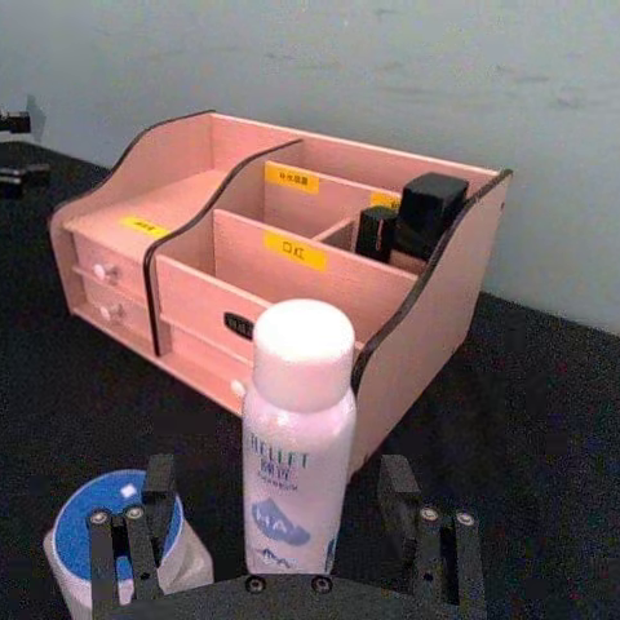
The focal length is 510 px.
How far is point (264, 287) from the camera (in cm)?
36.3
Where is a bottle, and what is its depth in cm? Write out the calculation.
Location: (299, 403)
Edge pixels: (243, 436), (353, 436)
Span in pixels = 353 - 243 = 110 px
Physical span ≈ 4.1 cm
Distance from the camera = focal length * physical span / span in pixels = 510 * 4.1 / 110 = 19.0 cm
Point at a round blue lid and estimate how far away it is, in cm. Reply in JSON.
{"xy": [115, 491], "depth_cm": 22.8}
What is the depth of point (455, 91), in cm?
42.3
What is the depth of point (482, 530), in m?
0.271
